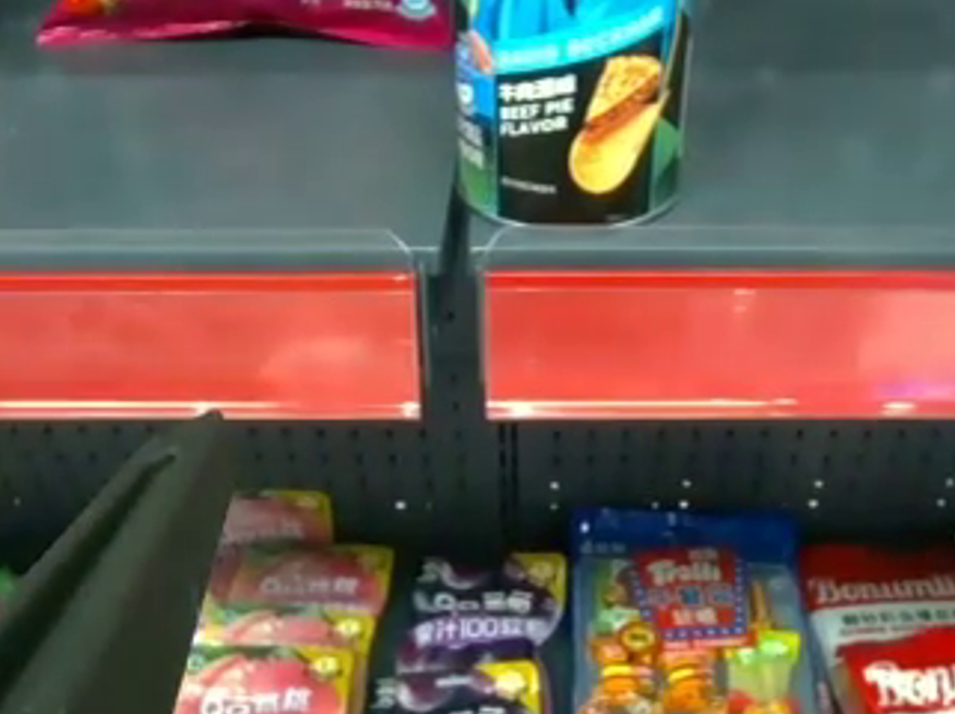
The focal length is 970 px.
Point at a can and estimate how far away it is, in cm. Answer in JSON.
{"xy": [575, 7], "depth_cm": 23.1}
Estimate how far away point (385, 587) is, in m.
0.68
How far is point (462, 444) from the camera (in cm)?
68.0
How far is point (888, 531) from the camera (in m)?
0.74
